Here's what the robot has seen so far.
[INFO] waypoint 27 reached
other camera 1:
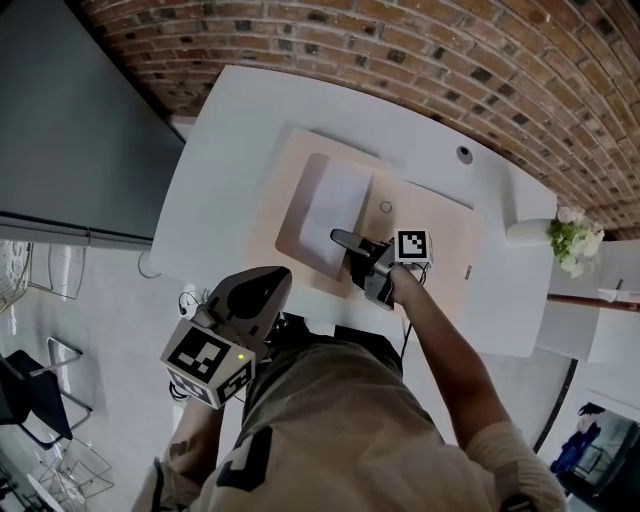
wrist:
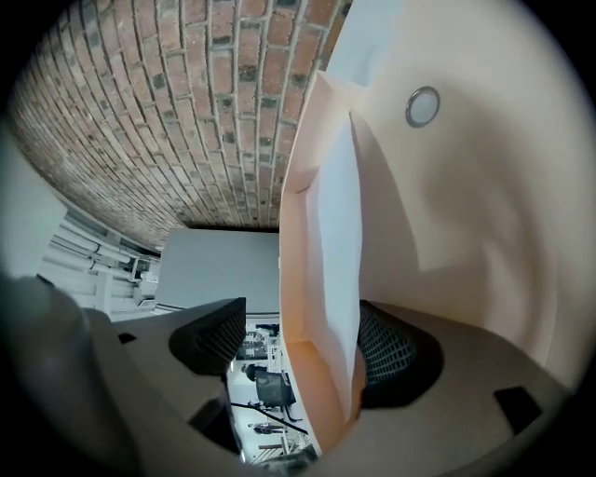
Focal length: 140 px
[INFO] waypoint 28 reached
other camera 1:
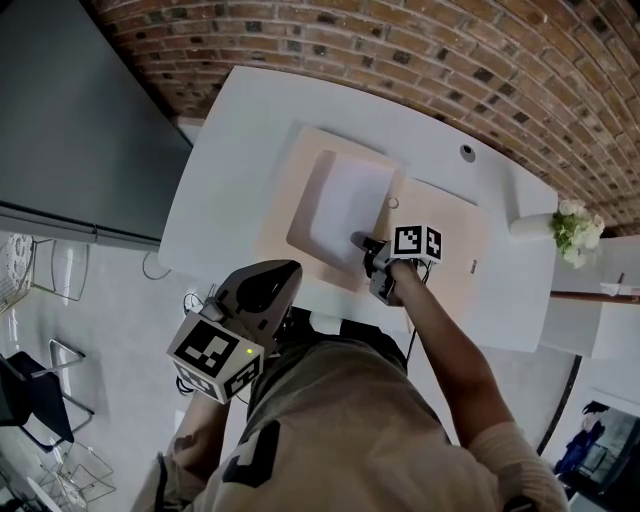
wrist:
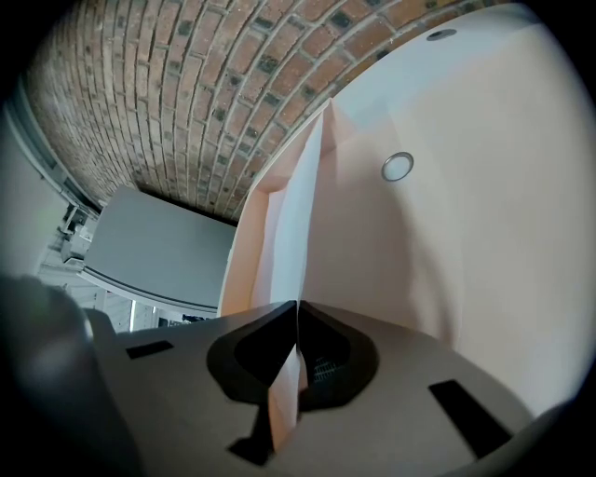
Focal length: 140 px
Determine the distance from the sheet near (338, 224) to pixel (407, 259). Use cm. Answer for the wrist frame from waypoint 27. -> around 6.5 centimeters
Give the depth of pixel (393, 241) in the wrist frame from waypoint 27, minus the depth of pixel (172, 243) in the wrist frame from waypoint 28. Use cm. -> -52.0 centimeters
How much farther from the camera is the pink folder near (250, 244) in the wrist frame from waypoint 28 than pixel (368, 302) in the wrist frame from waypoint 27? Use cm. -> 14.4 centimeters
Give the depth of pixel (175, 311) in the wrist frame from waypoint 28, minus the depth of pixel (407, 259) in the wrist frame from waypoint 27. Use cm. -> 44.3 centimeters
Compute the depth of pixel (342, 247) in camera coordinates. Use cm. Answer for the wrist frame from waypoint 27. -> around 12.2 centimeters
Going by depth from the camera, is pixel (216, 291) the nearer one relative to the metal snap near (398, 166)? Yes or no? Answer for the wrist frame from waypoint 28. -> no
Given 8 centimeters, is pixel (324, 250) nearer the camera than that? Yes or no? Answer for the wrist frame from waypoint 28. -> no
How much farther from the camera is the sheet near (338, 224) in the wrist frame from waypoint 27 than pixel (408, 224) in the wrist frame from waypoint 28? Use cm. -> 4.7 centimeters
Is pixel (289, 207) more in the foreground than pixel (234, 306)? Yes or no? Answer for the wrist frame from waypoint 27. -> no
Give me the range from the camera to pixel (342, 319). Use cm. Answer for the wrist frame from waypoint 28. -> around 7.8 centimeters
